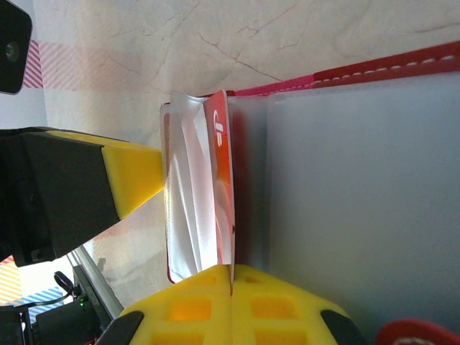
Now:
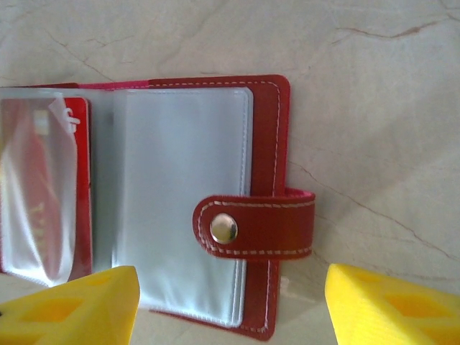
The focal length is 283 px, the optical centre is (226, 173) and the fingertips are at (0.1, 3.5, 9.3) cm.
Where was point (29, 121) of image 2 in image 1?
[181, 139]
